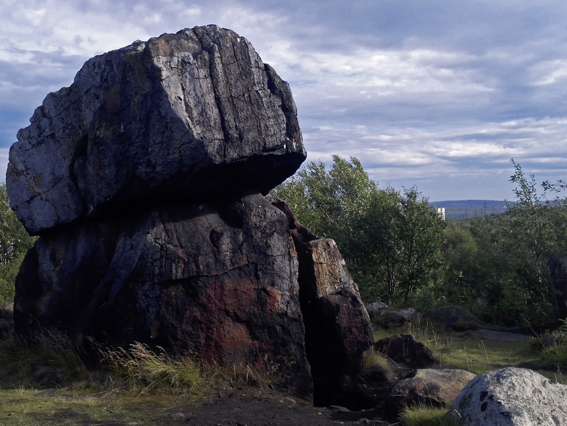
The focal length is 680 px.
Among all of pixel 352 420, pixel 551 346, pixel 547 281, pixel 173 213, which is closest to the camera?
pixel 352 420

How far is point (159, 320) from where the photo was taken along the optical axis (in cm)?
958

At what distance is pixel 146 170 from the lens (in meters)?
9.86

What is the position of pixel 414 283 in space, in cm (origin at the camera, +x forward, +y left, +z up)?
(2230, -405, -223)

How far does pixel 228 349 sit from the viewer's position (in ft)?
32.2

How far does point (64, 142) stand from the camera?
11.3 metres

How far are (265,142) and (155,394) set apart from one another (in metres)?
4.01

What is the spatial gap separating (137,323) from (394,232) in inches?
520

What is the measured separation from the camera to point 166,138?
384 inches

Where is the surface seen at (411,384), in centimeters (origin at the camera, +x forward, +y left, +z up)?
(867, -154, -210)

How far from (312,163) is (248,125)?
31961 mm

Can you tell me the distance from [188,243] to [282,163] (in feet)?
6.74

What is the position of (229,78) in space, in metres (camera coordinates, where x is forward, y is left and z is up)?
(10.44, 0.84, 2.05)

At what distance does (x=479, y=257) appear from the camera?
24.4 meters

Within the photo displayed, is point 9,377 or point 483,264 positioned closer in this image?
point 9,377

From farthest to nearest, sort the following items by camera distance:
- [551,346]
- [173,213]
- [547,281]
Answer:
[547,281] → [551,346] → [173,213]

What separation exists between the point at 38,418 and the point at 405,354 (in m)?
6.58

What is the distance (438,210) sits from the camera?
76.2 ft

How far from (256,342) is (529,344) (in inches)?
271

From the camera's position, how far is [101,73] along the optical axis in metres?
10.8

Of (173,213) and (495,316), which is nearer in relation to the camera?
(173,213)

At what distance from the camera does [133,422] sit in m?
7.98

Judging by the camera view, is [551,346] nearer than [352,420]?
No
